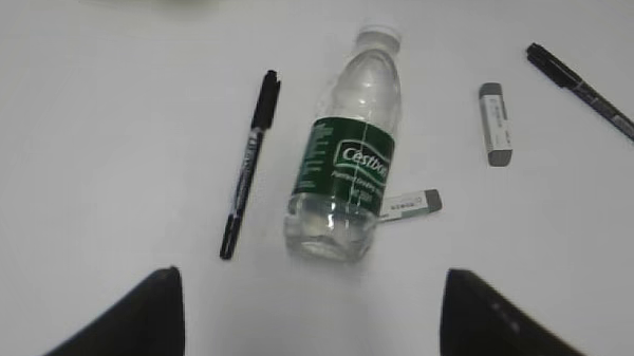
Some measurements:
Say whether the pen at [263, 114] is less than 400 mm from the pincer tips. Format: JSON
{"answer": true}
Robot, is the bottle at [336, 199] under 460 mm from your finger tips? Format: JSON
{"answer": true}
